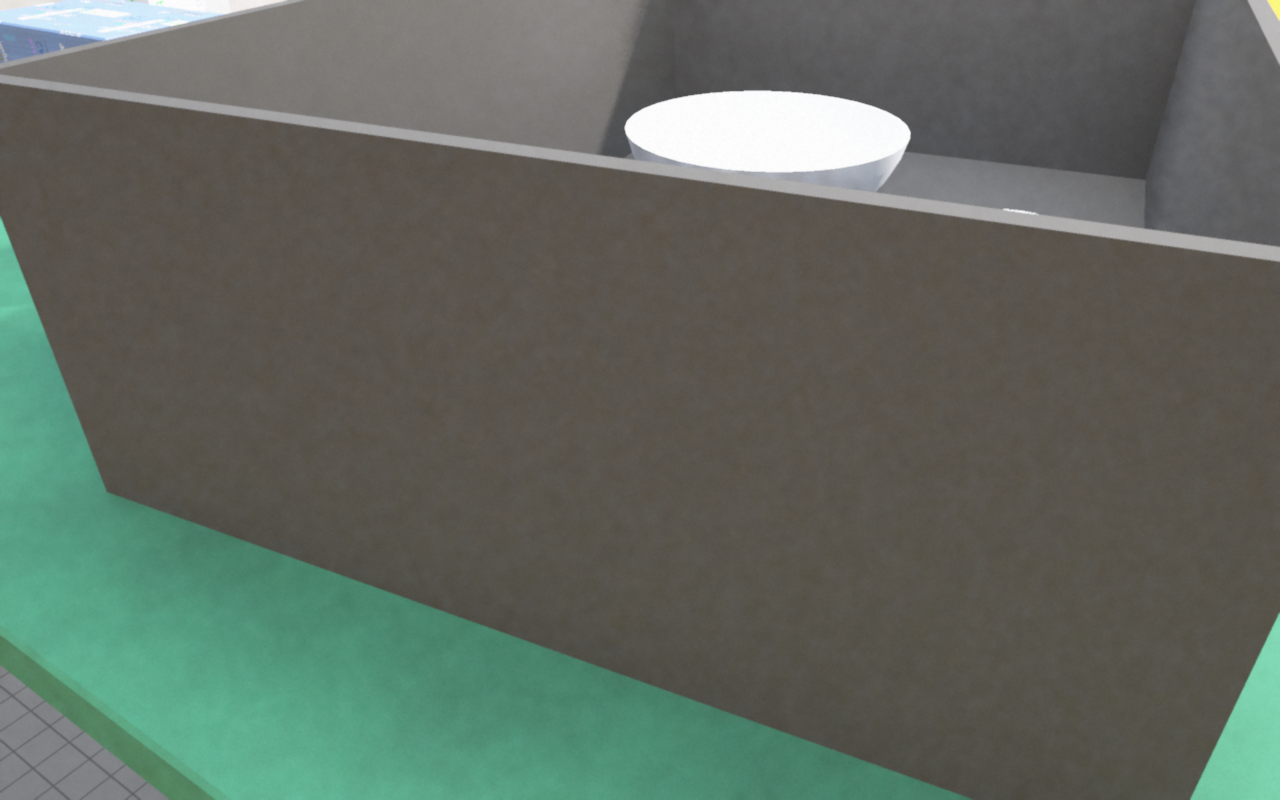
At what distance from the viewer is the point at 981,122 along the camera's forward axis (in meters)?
0.74

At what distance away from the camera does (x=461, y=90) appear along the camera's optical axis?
21.56 inches

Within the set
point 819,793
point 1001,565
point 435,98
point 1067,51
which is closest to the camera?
point 1001,565

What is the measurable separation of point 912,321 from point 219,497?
0.28 meters

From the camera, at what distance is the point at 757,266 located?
21.5 cm

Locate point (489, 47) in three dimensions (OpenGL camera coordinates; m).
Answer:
(-0.090, 0.211, -0.564)

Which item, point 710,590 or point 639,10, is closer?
point 710,590

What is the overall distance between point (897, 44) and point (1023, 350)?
612mm

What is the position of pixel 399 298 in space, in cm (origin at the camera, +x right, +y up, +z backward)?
(-6.9, 2.9, -26.8)

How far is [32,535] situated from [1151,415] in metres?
0.39

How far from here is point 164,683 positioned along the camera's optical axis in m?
0.31

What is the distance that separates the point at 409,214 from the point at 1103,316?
0.558ft

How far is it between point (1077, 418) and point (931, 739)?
0.367 ft

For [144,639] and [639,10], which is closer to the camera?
[144,639]

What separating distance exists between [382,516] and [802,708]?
5.99 inches

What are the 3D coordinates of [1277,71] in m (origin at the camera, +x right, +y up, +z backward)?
(0.204, 0.105, -0.302)

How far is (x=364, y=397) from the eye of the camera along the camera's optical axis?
296 mm

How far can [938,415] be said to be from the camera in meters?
0.21

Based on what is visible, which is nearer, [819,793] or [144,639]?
[819,793]

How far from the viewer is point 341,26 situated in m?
0.45

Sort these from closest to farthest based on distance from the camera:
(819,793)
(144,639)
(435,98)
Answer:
(819,793) → (144,639) → (435,98)

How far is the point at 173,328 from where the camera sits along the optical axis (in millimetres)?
321

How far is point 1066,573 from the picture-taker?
0.722ft
